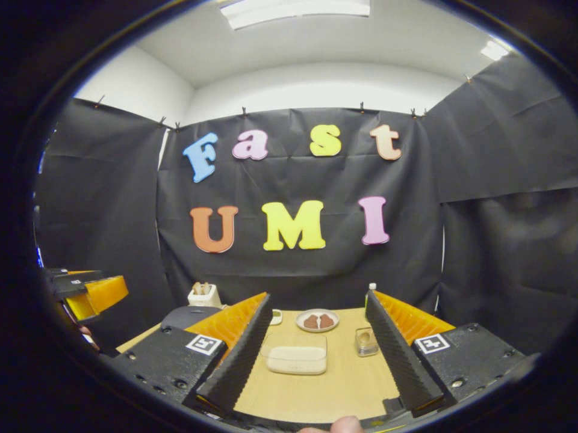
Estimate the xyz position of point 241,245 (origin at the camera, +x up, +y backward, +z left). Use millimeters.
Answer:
(-194, -1115, 285)

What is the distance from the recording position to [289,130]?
115.7 cm

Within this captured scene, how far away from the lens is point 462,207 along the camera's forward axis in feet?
2.508

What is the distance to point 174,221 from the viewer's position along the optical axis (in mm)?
1063

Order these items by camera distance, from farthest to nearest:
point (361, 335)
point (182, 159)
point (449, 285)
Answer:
point (182, 159)
point (449, 285)
point (361, 335)

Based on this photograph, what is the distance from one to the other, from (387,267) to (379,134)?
1007mm

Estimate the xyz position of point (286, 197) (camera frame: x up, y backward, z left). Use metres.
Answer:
(0.127, -1.139, 0.017)

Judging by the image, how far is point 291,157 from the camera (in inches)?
45.00

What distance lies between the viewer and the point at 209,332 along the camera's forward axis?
3.22 inches

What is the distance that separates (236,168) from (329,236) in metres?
0.738

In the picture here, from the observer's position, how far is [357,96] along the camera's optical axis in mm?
1265

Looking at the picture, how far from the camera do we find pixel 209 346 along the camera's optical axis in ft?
0.204

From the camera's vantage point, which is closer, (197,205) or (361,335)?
(361,335)

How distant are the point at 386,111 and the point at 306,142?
2.363 feet

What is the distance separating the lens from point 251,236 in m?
1.123

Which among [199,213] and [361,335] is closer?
[361,335]

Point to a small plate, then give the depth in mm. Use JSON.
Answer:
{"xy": [317, 320], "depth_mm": 780}

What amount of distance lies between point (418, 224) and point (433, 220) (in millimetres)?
121
